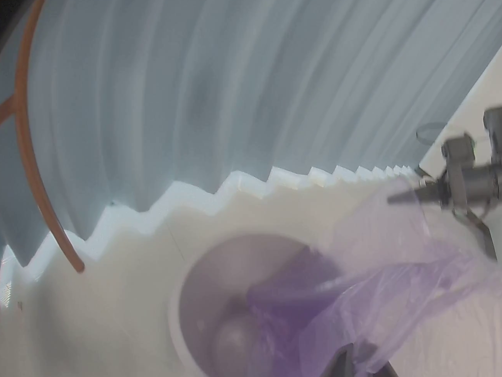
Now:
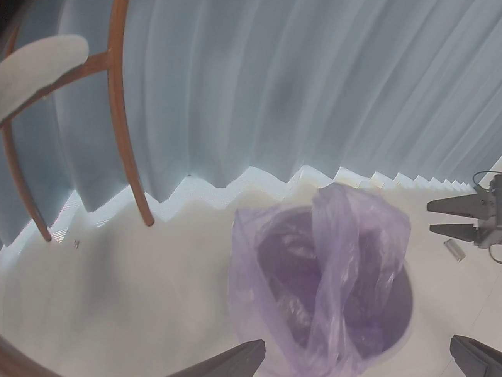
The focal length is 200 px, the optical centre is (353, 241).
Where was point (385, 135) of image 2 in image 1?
[318, 129]
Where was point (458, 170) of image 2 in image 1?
[400, 155]
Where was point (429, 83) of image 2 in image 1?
[361, 70]
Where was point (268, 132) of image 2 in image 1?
[188, 142]
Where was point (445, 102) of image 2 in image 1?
[379, 89]
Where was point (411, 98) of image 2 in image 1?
[342, 88]
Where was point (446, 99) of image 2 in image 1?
[380, 86]
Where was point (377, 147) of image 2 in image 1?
[311, 142]
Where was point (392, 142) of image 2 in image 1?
[326, 135]
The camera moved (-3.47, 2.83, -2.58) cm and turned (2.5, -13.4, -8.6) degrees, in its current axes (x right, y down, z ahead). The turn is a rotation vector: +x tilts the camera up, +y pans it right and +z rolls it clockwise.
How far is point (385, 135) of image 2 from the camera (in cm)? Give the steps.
In image 1: (318, 129)
Lens distortion: too large to triangulate
Depth ≈ 75.6 cm
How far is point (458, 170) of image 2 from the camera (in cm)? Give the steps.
In image 1: (400, 155)
Lens distortion: too large to triangulate
Depth ≈ 137.8 cm
